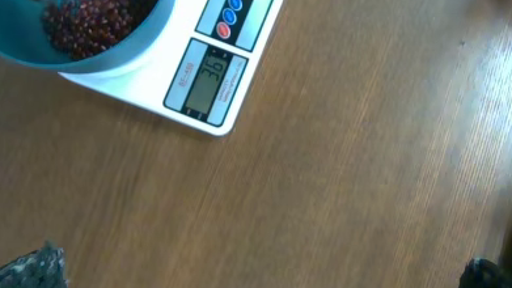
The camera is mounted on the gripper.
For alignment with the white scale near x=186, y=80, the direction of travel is left.
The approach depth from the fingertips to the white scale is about 28.4cm.
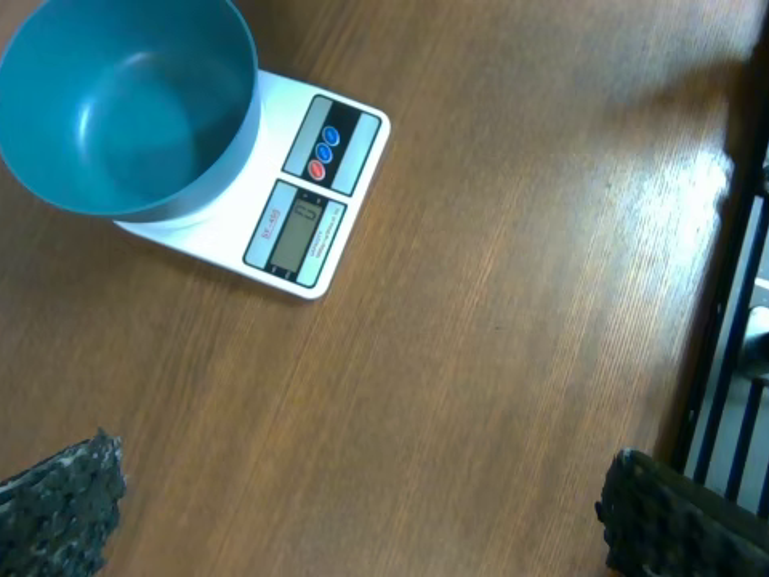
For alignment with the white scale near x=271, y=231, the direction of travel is left.
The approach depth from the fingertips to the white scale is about 28.4cm.
